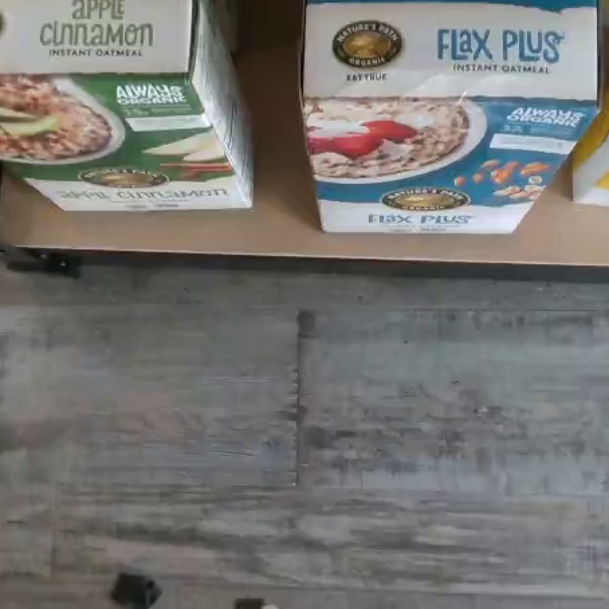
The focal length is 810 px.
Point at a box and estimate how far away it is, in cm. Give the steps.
Location: (450, 78)
Endpoints: (303, 99), (597, 99)
Size in pixels = 597 − 303 = 294 px
Physical size ≈ 12.2 cm
Depth = focal length × physical size / size in pixels = 810 × 12.2 / 294 = 33.6 cm
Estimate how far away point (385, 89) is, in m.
0.34
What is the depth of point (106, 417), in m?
0.61
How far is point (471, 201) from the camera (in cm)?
45.7
